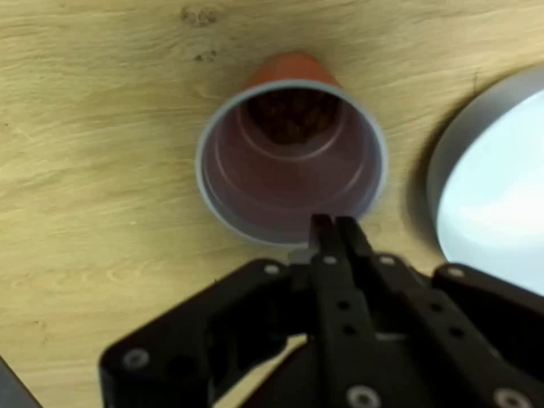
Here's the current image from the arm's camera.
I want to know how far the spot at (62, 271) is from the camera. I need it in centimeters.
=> 42.4 cm
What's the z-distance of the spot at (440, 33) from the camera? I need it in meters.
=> 0.303 m
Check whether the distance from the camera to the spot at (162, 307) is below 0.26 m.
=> No
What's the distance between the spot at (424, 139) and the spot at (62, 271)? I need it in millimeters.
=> 373 mm
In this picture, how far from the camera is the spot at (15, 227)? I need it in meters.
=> 0.392 m
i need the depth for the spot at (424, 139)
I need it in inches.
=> 13.7 in
